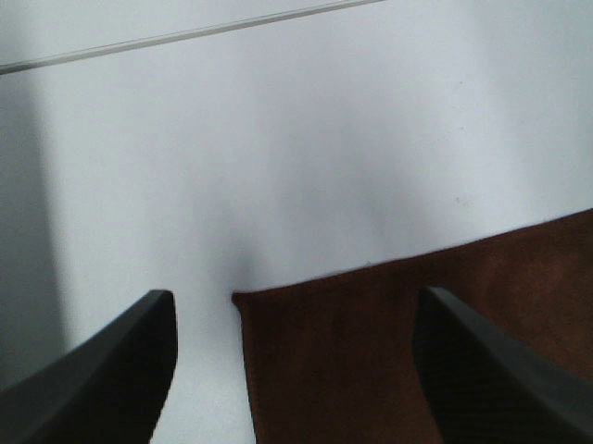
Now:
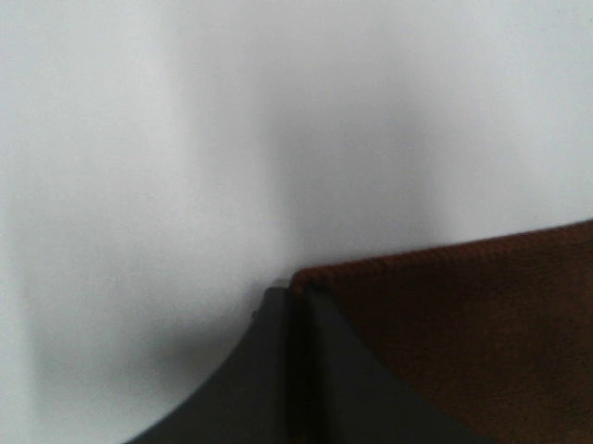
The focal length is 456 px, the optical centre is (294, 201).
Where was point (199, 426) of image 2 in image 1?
on the gripper
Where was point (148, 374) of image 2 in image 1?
[189, 330]
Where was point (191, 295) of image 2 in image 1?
[213, 286]
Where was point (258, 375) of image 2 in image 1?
on the gripper
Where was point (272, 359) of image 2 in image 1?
on the gripper
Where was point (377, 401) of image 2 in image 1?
on the gripper
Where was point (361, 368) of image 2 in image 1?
on the gripper
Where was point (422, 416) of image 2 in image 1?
on the gripper
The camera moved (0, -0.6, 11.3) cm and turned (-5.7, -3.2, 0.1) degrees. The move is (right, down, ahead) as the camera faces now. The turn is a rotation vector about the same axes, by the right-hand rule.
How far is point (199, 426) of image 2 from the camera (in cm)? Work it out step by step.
Match in image 1: it moves with the camera, so can't triangulate
Estimated depth: about 6.2 cm
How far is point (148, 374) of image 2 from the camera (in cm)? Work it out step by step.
Match in image 1: (189, 330)
Lens distortion: small
Corrected for the turn = (189, 330) rotated by (5.7, 3.2, -0.1) degrees = (218, 281)
Disparity in y = 281 - 374 = -93 px
Pixels from centre = 281 - 201 = 80 px
Depth = (focal length * move down - pixels from centre * move ahead) / disparity = (456 * (-0.6) - 80 * 11.3) / (-93) = (-273.6 - 904) / (-93) = -1177.6 / (-93) = 12.7 cm
